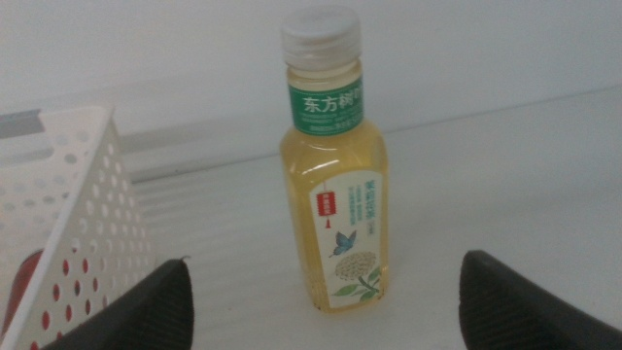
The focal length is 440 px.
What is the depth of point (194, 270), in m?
0.38
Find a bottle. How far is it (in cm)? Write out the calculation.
Position in the image: (333, 152)
Endpoints: (283, 166), (385, 149)
Size in the image = sqrt((385 - 283)^2 + (166 - 149)^2) = 103 px
Real size: about 6.0 cm
Distance from the camera = focal length * real size / size in the image = 440 * 6.0 / 103 = 25.6 cm
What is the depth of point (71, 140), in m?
0.33
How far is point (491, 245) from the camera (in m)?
0.36
